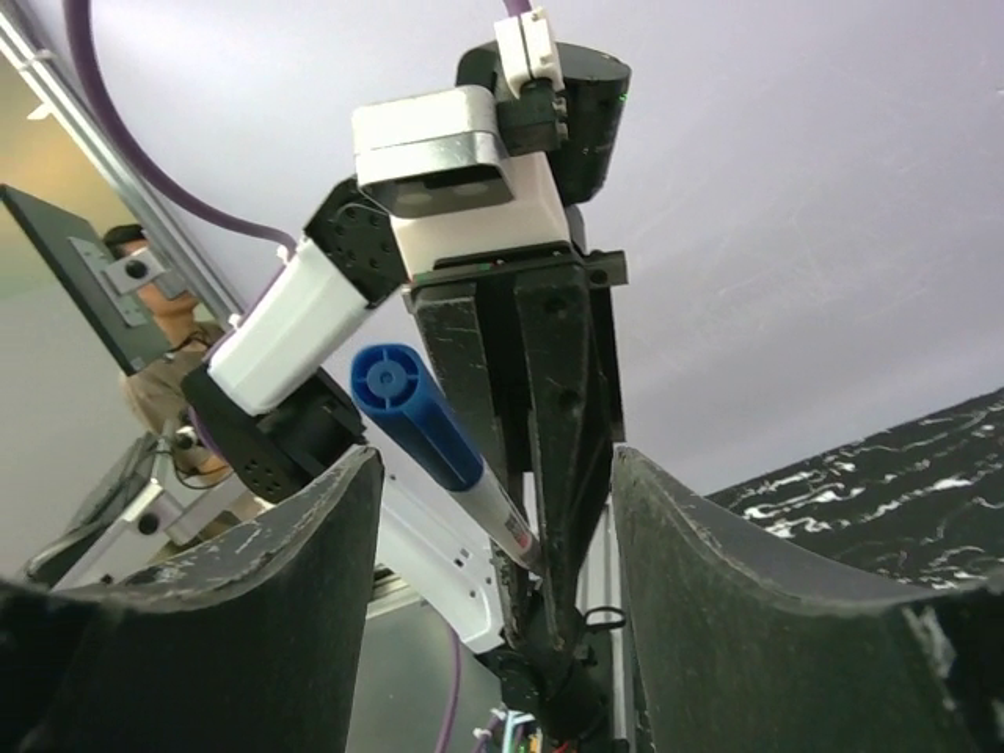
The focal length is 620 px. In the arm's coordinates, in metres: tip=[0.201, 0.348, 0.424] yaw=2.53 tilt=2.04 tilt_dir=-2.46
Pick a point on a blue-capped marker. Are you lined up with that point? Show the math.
Blue-capped marker: at (396, 391)
Where the gripper would land if lowered vertically: (513, 483)
Gap right in the image ~ 0.004 m
Gap up in the image ~ -0.046 m (measured parallel to the ground, though from here the point appears above the landing spot)
Image right, in the arm's axes = (cos(yaw), sin(yaw)) = (cos(2.53), sin(2.53)) = (-0.819, 0.574)
Image up, in the arm's axes = (-sin(yaw), cos(yaw)) = (-0.574, -0.819)
Move = gap right * image right + gap up * image up = 0.004 * (-0.819, 0.574) + (-0.046) * (-0.574, -0.819) = (0.023, 0.040) m
Goal = tip + move = (0.201, 0.348) + (0.023, 0.040) = (0.224, 0.388) m
Length of the move = sqrt(0.023**2 + 0.040**2) = 0.046 m
Lined up (within 0.02 m)? 0.046 >= 0.02, so no
